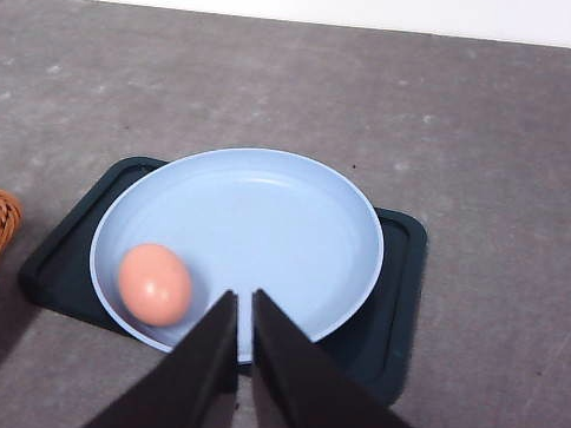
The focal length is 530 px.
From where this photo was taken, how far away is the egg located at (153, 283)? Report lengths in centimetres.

~32.3 cm

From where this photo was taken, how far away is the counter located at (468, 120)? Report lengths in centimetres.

~52.2 cm

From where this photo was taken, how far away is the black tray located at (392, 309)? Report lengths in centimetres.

~34.9 cm

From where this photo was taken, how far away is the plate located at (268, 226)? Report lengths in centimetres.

~40.3 cm

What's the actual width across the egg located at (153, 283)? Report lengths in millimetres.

~44 mm

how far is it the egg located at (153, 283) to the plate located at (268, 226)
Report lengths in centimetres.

~11.2 cm

